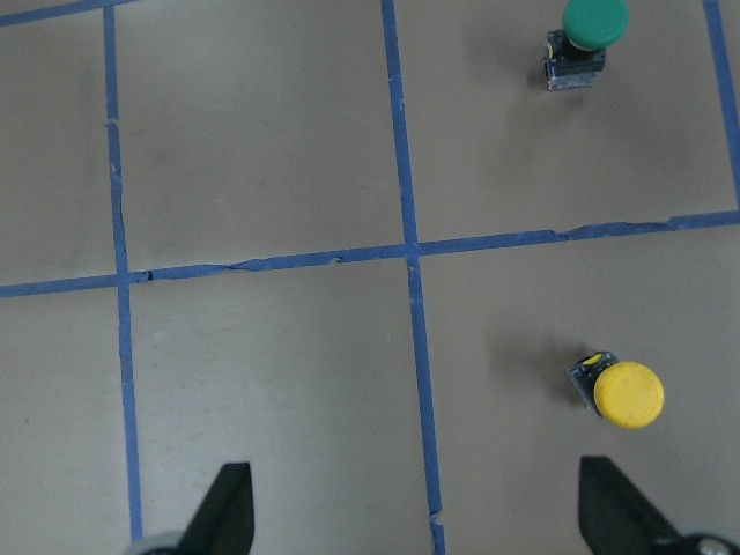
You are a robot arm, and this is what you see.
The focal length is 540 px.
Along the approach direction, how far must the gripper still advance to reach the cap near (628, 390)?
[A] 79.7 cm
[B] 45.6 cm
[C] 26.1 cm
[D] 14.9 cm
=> [D] 14.9 cm
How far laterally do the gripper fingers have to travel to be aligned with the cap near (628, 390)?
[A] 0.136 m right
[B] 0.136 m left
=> [A] 0.136 m right
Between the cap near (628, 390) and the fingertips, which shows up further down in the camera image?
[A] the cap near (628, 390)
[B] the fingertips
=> [B] the fingertips
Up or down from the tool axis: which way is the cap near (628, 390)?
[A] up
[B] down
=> [B] down
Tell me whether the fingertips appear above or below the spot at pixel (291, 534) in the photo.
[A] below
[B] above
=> [B] above
